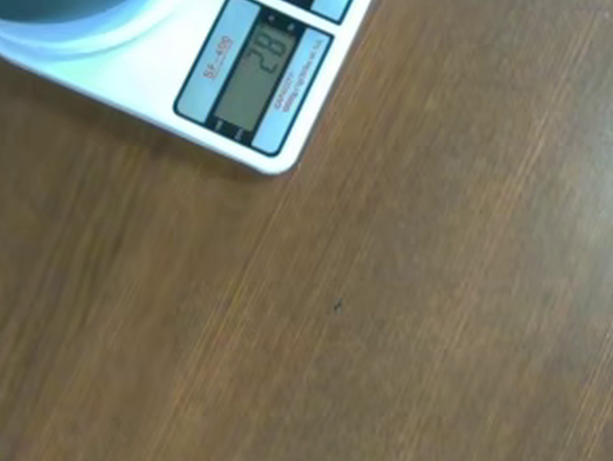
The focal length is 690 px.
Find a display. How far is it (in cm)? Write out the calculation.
Location: (269, 51)
Edges: (233, 123), (278, 30)
Size in the image = √((278 - 233)² + (123 - 30)²) = 103 px
Physical size ≈ 5.1 cm
Depth = focal length × physical size / size in the image = 690 × 5.1 / 103 = 34.2 cm
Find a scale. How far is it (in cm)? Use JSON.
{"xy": [212, 56], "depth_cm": 33.0}
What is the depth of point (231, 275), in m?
0.334
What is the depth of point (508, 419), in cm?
31.4
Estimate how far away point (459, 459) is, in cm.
31.3
